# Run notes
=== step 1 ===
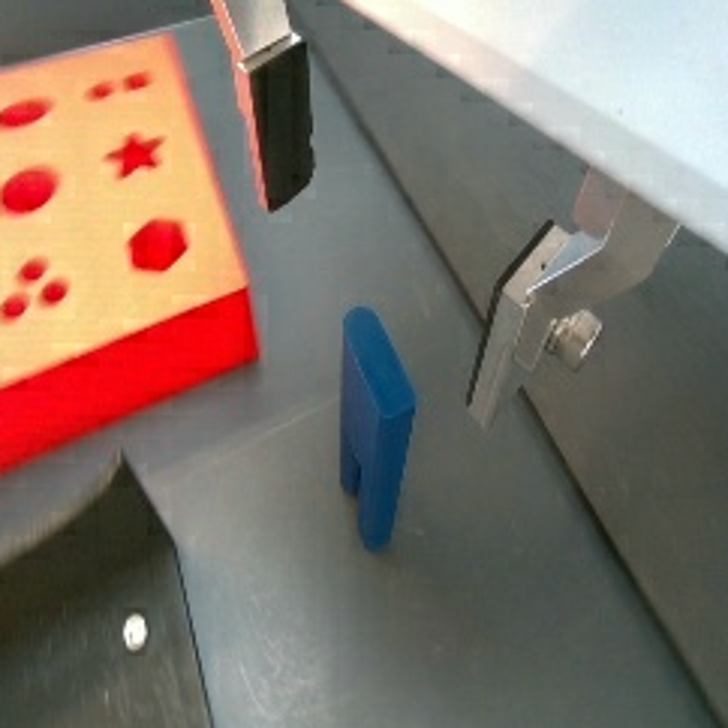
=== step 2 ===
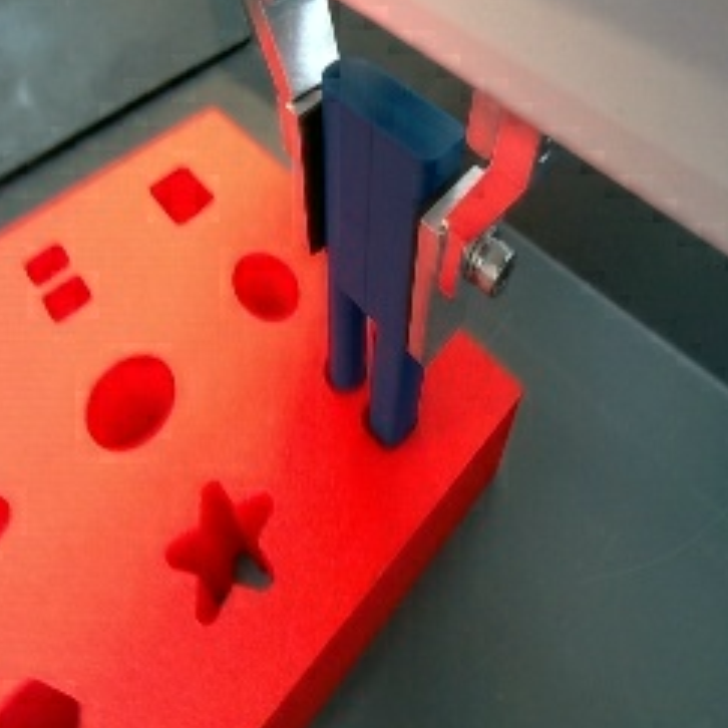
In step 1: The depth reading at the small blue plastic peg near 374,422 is 172 millimeters.
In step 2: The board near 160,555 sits 159 millimeters from the camera.
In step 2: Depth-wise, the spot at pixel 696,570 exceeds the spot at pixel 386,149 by 89 millimeters.
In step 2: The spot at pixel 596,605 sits 198 millimeters from the camera.
